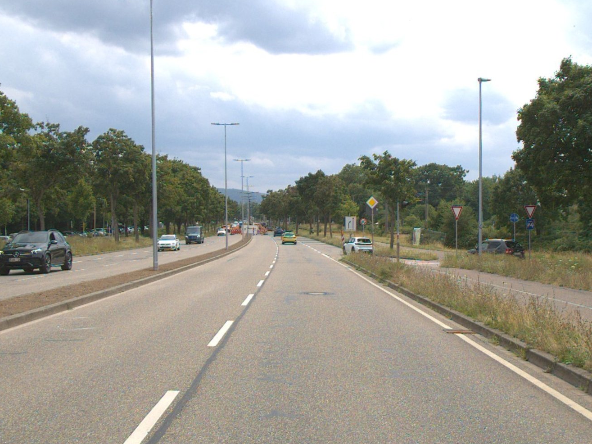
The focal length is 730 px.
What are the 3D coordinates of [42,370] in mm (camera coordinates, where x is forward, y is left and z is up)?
(8222, 2841, -1591)

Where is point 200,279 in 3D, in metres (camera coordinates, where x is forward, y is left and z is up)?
(24.80, 3.24, -1.86)

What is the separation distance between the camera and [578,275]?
20.8m

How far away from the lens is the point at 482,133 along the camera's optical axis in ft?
113

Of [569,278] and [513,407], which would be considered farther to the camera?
[569,278]

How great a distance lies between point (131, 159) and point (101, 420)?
74913mm

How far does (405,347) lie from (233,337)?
2589 millimetres

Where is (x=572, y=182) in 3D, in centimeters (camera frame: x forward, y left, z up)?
(4272, -1643, 226)

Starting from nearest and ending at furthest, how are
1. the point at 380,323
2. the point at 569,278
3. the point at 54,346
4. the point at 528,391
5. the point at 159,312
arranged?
1. the point at 528,391
2. the point at 54,346
3. the point at 380,323
4. the point at 159,312
5. the point at 569,278

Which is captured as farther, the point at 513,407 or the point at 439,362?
the point at 439,362

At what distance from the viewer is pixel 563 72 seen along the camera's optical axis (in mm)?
40395

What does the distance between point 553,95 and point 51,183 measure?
35498mm

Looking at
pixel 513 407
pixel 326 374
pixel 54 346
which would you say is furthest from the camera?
pixel 54 346

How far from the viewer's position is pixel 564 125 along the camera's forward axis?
125 feet

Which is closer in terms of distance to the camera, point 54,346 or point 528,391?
point 528,391

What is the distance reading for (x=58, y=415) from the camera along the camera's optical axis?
20.1 ft

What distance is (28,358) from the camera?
29.4 feet

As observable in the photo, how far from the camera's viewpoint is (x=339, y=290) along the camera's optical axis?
2037 centimetres

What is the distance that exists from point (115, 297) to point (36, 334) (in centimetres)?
630

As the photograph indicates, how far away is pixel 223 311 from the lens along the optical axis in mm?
14685

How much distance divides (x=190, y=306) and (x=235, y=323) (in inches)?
122

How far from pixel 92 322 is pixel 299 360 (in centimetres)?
509

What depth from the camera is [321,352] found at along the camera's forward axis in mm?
9590
